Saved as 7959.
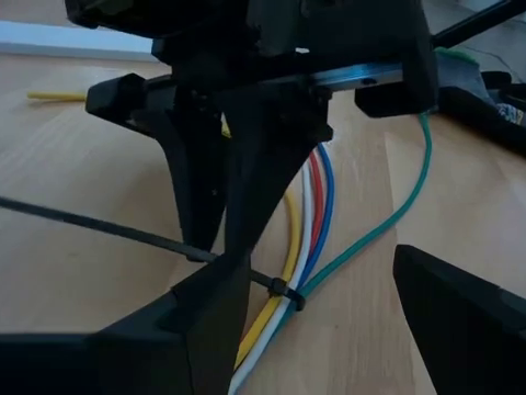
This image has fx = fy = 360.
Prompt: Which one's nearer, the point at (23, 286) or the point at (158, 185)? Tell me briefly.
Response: I'd say the point at (23, 286).

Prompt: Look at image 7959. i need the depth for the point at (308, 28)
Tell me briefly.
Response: Somewhere near 13.8 cm.

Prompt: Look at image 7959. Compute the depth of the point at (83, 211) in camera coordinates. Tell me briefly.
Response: I'd say 20.8 cm.

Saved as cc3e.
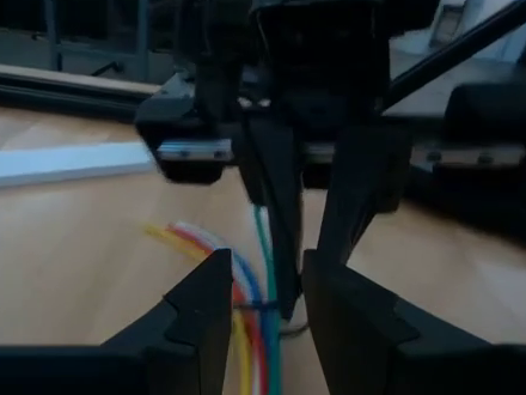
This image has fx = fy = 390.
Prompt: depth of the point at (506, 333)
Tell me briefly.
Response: Roughly 24.6 cm from the viewpoint.

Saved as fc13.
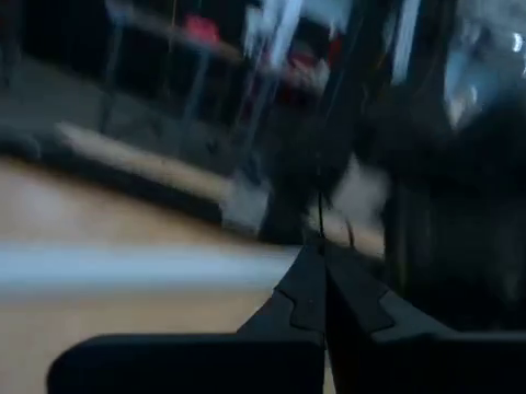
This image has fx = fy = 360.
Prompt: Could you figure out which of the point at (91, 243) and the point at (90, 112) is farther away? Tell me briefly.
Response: The point at (90, 112) lies farther out.

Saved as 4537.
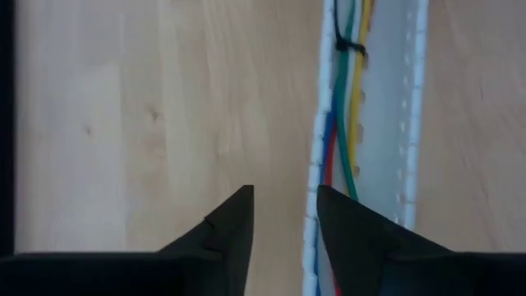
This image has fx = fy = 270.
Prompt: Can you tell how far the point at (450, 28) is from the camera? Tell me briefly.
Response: Somewhere near 16.8 cm.

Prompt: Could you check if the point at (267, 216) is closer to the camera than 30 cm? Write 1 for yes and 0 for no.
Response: 1

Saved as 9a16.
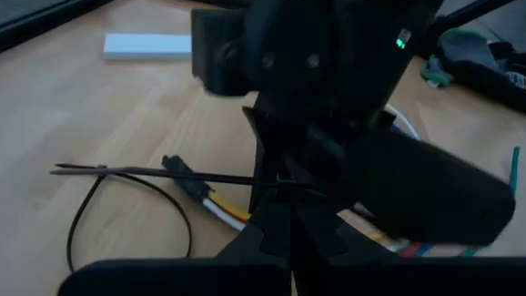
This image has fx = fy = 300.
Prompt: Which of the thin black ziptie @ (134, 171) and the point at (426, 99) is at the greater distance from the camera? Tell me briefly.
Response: The more distant is the point at (426, 99).

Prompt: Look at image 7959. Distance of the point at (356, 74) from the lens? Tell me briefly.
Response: Its depth is about 14.2 cm.

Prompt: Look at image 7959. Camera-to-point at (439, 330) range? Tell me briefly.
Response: Depth: 7.9 cm.

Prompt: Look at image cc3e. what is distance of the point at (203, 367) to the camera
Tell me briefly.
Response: The depth is 6.2 cm.

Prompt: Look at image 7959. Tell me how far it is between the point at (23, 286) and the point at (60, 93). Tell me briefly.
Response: It comes to 17.4 cm.

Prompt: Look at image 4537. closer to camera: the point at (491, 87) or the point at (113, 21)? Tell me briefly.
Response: Should be the point at (491, 87).

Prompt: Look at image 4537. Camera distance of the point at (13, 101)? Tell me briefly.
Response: Depth: 26.2 cm.

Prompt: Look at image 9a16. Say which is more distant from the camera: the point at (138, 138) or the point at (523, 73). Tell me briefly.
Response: The point at (523, 73) is deeper.

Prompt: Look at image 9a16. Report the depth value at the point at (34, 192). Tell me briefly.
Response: It's 19.9 cm away.

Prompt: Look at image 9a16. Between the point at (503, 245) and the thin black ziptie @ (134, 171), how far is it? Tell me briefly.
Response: Around 29.2 cm.

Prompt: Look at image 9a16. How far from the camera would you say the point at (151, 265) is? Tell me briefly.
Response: About 3.5 cm from the camera.

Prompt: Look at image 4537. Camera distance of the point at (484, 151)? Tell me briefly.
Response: The camera is 15.7 cm from the point at (484, 151).

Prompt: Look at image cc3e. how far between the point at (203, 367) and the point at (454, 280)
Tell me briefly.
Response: They're about 27.0 cm apart.

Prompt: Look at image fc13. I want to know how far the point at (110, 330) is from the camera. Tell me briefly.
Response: 26.7 cm from the camera.

